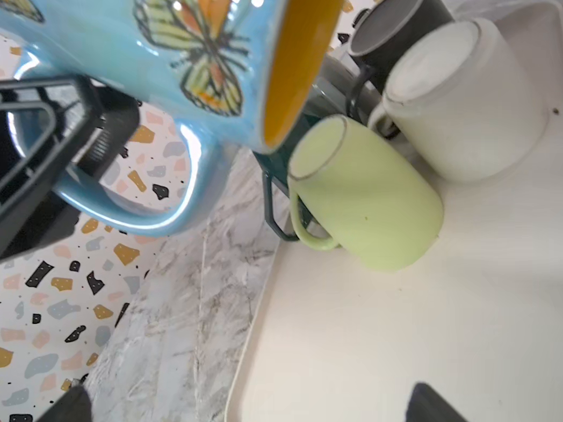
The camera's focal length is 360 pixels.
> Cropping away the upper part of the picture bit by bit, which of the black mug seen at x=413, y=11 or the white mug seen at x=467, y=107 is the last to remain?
the white mug
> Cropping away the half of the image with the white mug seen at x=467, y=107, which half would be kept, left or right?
left
